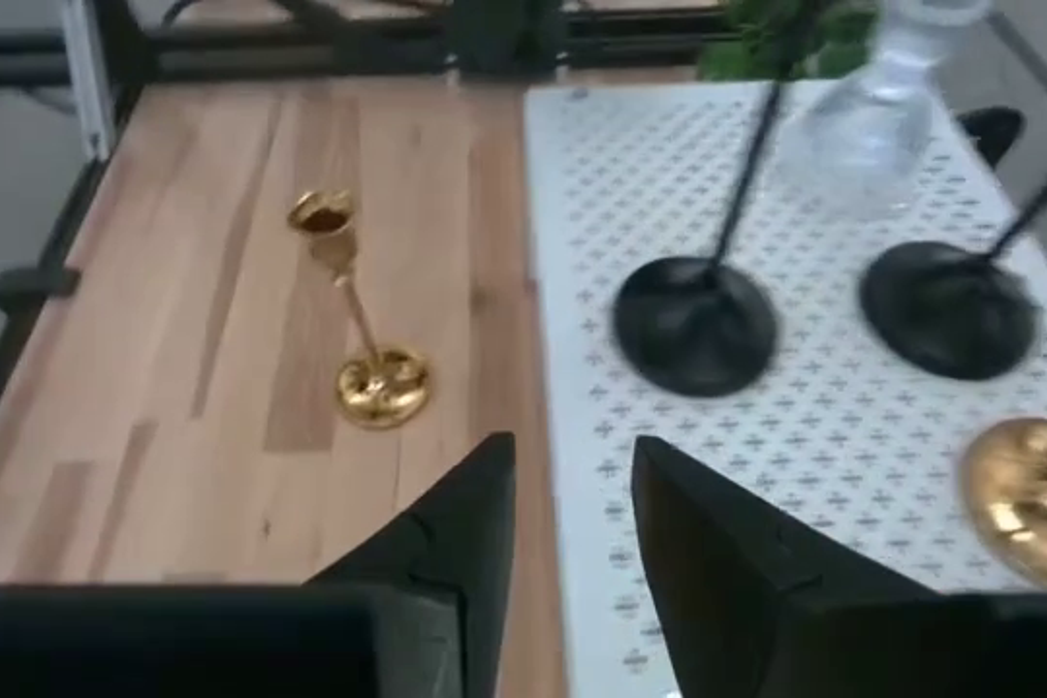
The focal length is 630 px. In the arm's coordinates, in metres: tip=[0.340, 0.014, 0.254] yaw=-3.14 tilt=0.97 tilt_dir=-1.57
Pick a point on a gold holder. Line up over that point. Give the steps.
Gold holder: at (384, 377)
Where the gripper would land: (539, 685)
Offset right in the picture ~ -0.103 m
Offset up in the picture ~ 0.185 m
Picture right, in the arm's axes = (cos(yaw), sin(yaw)) = (cos(-3.14), sin(-3.14)) = (-1.000, -0.002)
Picture up, in the arm's axes = (-sin(yaw), cos(yaw)) = (0.002, -1.000)
Move = offset right * picture right + offset up * picture up = -0.103 * (-1.000, -0.002) + 0.185 * (0.002, -1.000) = (0.103, -0.185) m
Goal = tip + move = (0.340, 0.014) + (0.103, -0.185) = (0.443, -0.171) m
Distance to move = sqrt(0.103**2 + (-0.185)**2) = 0.212 m
Lined up before the move (within 0.02 m)? 0.212 >= 0.02, so no
